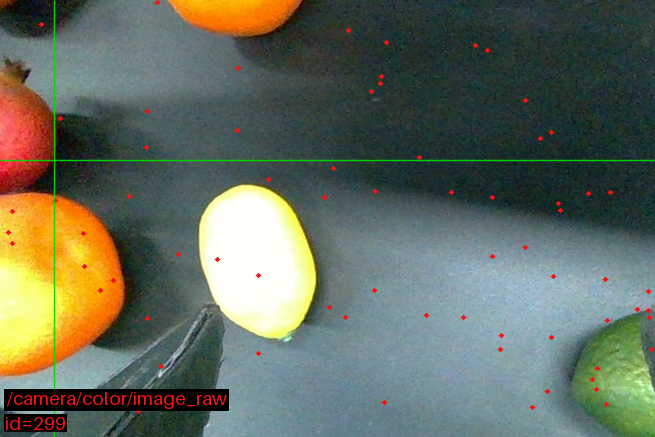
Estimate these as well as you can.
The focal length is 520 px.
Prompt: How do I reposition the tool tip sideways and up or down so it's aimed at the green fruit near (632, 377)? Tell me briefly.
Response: That's 8.8cm right and 8.7cm down.

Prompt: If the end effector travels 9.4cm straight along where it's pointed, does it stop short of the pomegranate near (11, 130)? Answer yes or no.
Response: Yes

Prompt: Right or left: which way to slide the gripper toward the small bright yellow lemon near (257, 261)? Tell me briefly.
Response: Left, I think.

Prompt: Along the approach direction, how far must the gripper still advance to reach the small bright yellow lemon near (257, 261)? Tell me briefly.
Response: Around 12.4cm to go.

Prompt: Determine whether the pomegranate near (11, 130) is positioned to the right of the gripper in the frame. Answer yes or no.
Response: No

